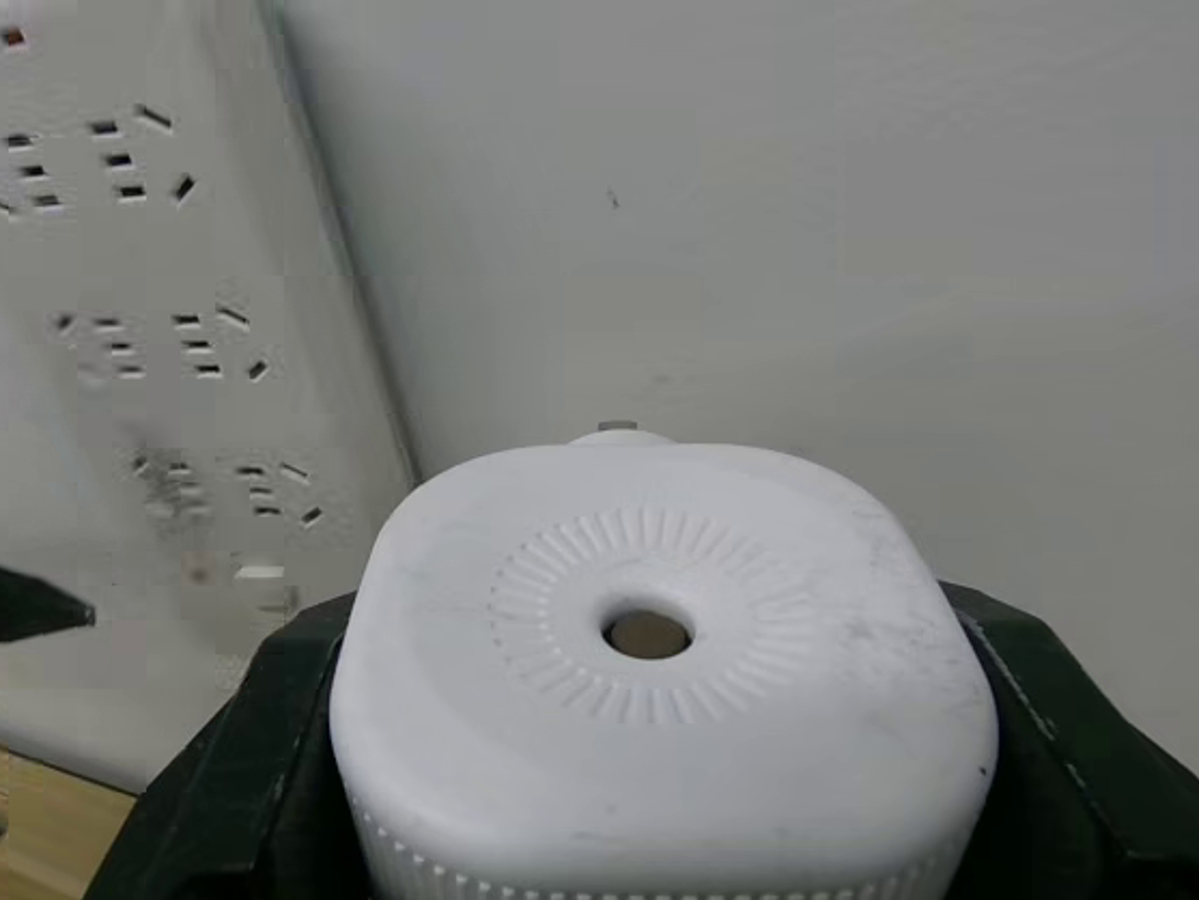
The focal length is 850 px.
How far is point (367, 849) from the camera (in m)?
0.066
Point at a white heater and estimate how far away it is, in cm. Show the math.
Location: (661, 715)
Edges: (334, 732), (995, 732)
Apparent size = 995 - 334 = 661 px
Real size: about 5.1 cm
Distance = focal length * real size / apparent size = 850 * 5.1 / 661 = 6.6 cm
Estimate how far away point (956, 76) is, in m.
0.151
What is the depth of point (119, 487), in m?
0.266
